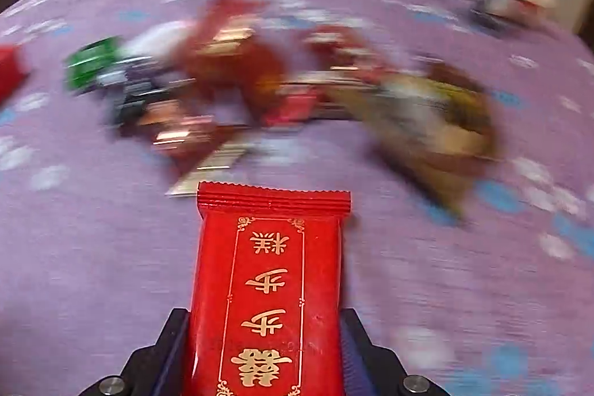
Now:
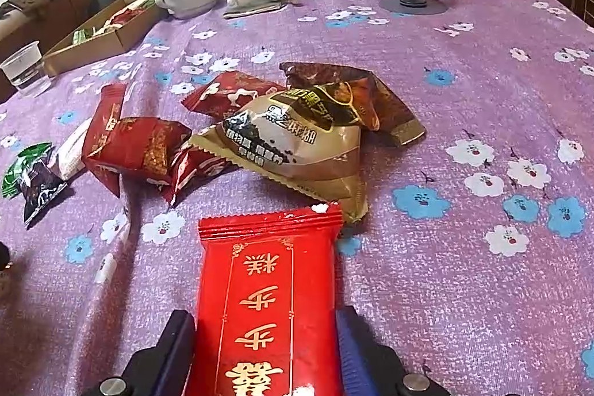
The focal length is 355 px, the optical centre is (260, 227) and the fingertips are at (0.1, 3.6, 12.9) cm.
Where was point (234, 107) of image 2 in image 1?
[345, 62]
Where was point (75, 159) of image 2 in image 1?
[163, 57]
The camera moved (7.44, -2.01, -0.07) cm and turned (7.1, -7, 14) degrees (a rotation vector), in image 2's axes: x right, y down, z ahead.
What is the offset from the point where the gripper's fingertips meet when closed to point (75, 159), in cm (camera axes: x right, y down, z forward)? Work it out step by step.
Same point in image 1: (163, 57)
Lens distortion: too large to triangulate
Depth ≈ 23.7 cm
Right of the camera ≈ -13.9 cm
Down from the camera ≈ -5.1 cm
Offset = (right, down, depth) − fingertips = (-13.9, -5.1, 23.7) − (0.1, 3.6, 12.9) = (-14.0, -8.7, 10.8) cm
Would closing now pinch that exact spot? no
